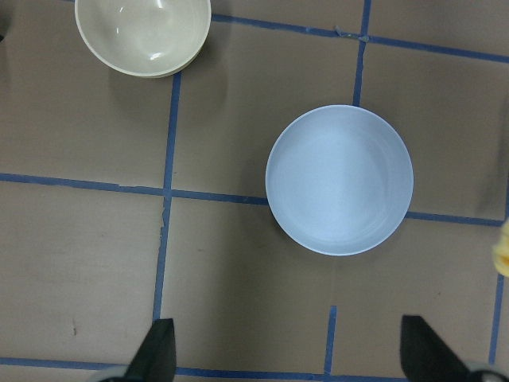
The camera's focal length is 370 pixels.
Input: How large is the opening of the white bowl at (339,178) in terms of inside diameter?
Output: 7.6 inches.
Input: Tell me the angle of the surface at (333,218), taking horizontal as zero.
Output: 1 degree.
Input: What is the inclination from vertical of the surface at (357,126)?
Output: 58 degrees.
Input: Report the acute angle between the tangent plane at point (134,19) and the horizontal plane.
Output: 10 degrees.
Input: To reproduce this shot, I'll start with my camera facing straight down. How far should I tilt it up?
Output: 5 degrees.
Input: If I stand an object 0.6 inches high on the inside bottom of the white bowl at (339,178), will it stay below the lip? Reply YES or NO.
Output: YES.
